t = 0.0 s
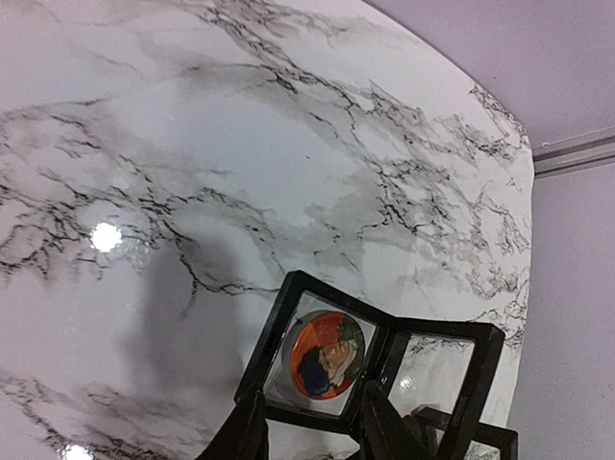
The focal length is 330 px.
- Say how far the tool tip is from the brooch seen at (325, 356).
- Roughly 4.8 centimetres.
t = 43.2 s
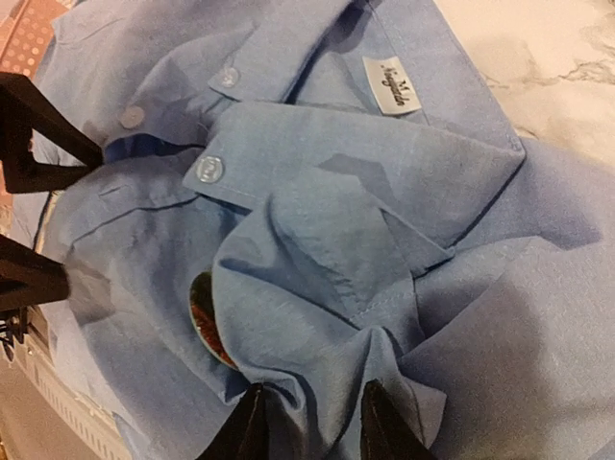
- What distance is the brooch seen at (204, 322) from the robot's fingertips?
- Roughly 4.2 centimetres.
